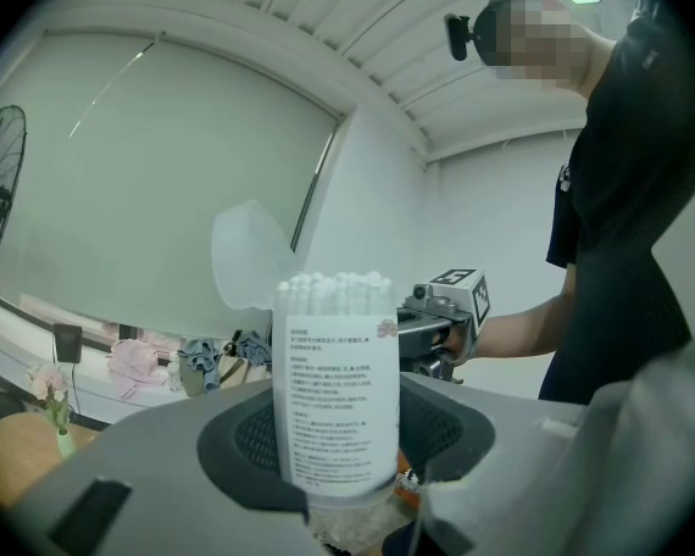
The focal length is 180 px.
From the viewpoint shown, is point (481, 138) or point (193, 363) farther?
point (481, 138)

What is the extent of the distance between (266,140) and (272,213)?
21.90 inches

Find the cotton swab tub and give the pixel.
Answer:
(335, 382)

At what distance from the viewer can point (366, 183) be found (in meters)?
1.329

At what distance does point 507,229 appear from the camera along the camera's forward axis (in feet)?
3.827

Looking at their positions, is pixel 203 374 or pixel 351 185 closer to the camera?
pixel 203 374

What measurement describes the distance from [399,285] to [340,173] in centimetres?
101.3

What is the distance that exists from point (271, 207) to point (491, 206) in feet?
5.854

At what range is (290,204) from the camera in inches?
49.43

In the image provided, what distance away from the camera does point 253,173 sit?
106.9cm

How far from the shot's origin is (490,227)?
1277 mm

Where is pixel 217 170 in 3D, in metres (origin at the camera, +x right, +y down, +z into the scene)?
(-0.824, -0.686, 0.931)

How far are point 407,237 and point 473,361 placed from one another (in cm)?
116.9

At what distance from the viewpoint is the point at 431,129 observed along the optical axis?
1.565 m

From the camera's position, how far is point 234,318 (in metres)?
1.096

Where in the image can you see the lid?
(249, 254)

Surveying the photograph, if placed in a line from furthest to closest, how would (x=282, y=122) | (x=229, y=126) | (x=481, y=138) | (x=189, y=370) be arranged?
(x=481, y=138) → (x=282, y=122) → (x=229, y=126) → (x=189, y=370)

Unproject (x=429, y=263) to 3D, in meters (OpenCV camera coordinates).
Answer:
(0.764, -0.131, 1.622)

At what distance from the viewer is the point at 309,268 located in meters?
1.095
